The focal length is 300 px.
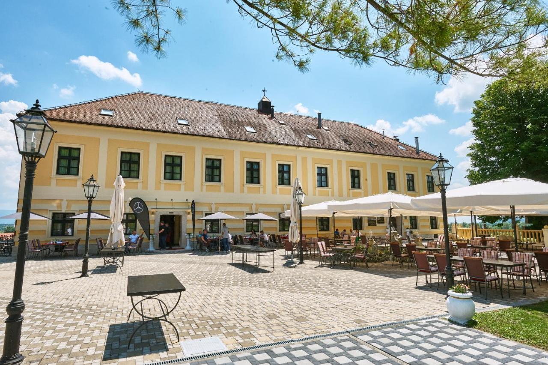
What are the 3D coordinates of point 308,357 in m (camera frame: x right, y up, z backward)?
(0.44, -2.21, -3.84)

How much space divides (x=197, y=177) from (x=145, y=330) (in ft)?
50.0

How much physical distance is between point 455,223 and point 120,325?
23569 millimetres

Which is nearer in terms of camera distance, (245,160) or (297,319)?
(297,319)

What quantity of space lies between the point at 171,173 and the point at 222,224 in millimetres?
4616

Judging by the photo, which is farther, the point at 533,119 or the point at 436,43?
the point at 533,119

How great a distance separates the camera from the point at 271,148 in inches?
867

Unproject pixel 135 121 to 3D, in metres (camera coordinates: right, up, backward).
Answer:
(-8.66, 3.80, -18.89)

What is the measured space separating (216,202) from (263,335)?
15732mm

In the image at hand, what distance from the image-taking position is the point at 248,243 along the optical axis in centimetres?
1953

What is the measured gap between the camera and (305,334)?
4602 millimetres

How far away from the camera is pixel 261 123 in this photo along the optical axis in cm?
2462

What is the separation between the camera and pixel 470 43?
4824mm

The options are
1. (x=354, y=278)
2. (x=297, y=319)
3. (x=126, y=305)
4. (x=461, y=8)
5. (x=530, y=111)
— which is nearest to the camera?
(x=461, y=8)

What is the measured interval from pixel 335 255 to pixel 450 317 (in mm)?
7178

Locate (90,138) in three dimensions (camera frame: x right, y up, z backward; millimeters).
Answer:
(-10557, 2544, -17391)

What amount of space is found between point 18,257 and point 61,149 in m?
16.2

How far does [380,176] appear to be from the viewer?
25672mm

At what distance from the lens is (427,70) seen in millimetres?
5457

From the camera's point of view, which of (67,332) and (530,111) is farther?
(530,111)

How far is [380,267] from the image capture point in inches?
453

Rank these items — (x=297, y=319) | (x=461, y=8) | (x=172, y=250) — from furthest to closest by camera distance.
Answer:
(x=172, y=250), (x=297, y=319), (x=461, y=8)

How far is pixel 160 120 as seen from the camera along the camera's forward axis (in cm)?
2003
